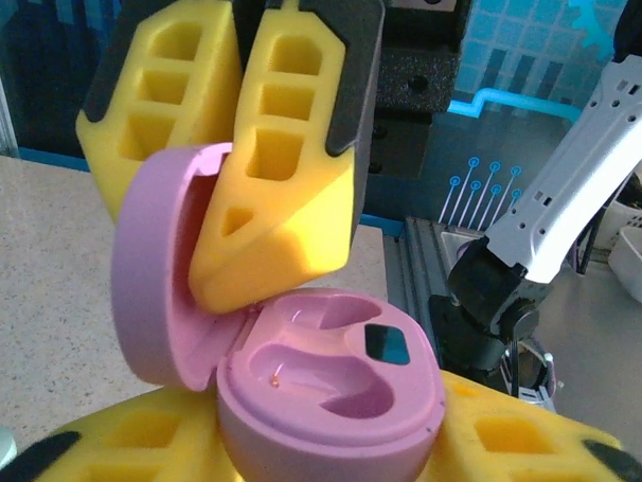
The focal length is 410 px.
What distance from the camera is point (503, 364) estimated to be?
1.543 feet

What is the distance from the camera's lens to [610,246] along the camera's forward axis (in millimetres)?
754

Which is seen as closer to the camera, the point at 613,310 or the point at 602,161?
the point at 602,161

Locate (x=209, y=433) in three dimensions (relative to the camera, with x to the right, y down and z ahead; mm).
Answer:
(-17, 29, 62)

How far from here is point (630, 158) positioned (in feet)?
1.101

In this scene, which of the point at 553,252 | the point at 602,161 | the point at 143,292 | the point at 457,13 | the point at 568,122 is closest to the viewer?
the point at 143,292

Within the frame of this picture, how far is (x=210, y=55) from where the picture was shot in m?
0.085

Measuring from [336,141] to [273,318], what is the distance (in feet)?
0.120

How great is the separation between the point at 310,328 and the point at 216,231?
1.06 inches

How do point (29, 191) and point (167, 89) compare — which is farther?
point (29, 191)

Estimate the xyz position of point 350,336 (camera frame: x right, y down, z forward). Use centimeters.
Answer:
(0.6, 1.8, 8.0)

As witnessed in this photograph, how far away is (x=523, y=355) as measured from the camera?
1.639 ft

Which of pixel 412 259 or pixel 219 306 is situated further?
pixel 412 259

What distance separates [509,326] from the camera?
384mm

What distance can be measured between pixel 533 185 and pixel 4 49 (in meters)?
0.781

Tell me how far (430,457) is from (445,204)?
27.16 inches

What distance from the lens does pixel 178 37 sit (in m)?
0.090

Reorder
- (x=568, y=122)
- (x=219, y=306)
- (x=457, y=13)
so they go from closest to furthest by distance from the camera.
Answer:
1. (x=219, y=306)
2. (x=457, y=13)
3. (x=568, y=122)

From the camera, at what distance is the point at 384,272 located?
593mm

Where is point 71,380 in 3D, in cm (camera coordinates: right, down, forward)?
(-23.0, 12.9, 37.6)

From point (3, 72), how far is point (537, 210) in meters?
0.805

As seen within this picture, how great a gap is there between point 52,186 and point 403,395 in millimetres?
719

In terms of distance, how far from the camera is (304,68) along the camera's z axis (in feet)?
0.296
